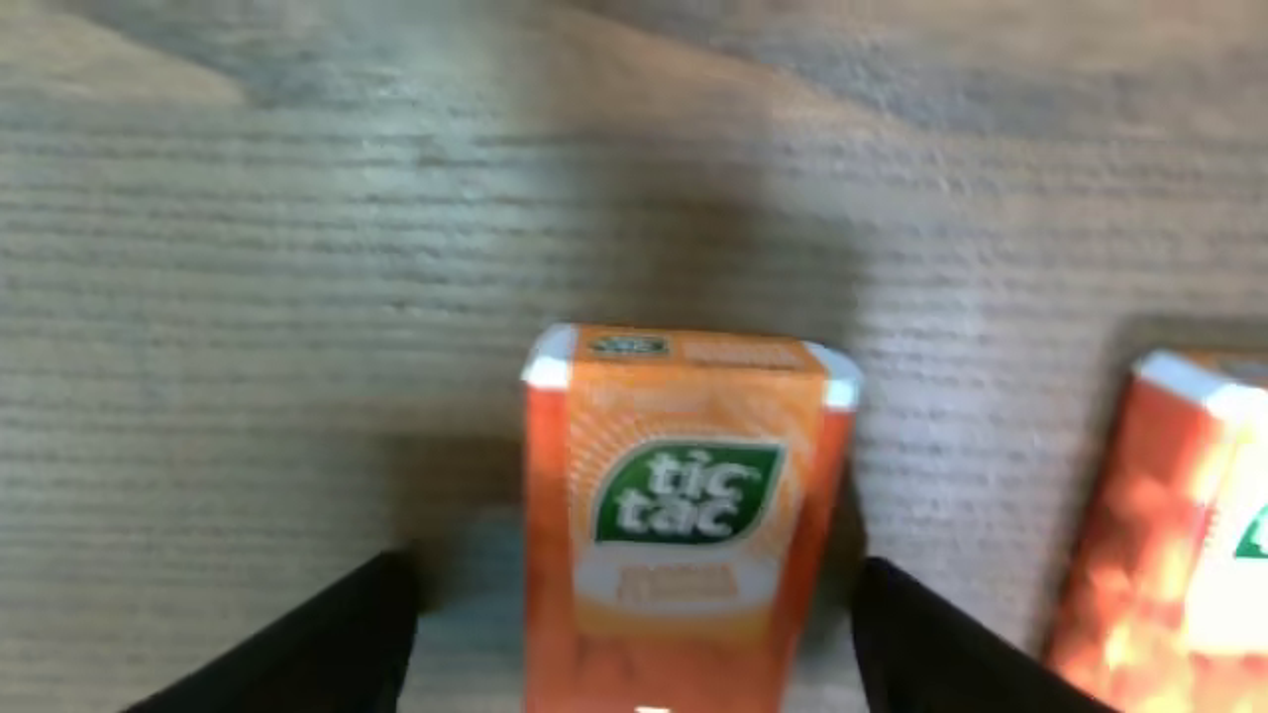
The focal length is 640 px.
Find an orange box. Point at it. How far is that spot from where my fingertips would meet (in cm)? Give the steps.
Where the fingertips would meet: pixel (621, 595), depth: about 9.6 cm
Orange box: pixel (694, 422), depth: about 7.5 cm
Forward = object depth - fingertip depth = 7.5 - 9.6 = -2.1 cm
Right of the fingertips: about 0.8 cm
Down from the fingertips: about -2.8 cm
Straight-line distance = sqrt(forward^2 + right^2 + down^2) = sqrt((-2.1)^2 + 0.8^2 + (-2.8)^2) = 3.6 cm
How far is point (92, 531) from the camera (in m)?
0.09
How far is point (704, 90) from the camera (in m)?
0.07
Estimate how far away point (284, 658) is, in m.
0.07
